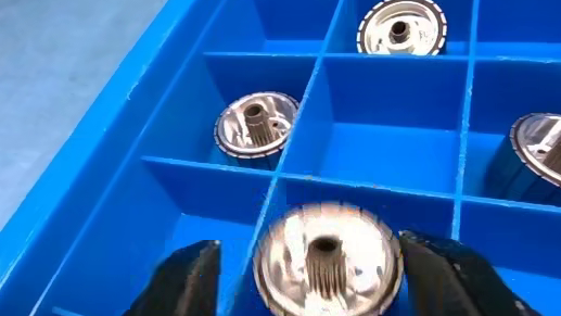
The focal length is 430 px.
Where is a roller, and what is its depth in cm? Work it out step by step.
Pixel: (327, 266)
Endpoints: (254, 269), (402, 269)
Apparent size = 402 − 254 = 148 px
Actual size ≈ 4.0 cm
Distance = focal length × actual size ÷ apparent size = 430 × 4.0 ÷ 148 = 11.6 cm
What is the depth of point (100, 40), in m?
0.353
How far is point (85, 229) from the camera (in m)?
0.128
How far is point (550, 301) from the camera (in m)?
0.138
